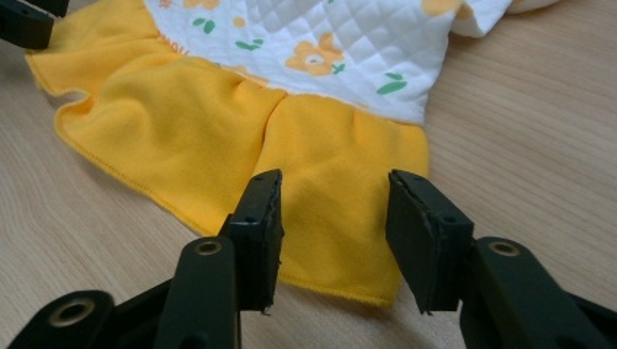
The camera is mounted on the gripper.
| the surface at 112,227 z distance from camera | 13.7 centimeters |
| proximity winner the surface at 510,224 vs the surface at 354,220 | the surface at 354,220 |
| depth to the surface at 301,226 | 9.8 centimeters |
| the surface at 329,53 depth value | 16.3 centimeters |
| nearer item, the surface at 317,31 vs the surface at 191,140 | the surface at 191,140 |
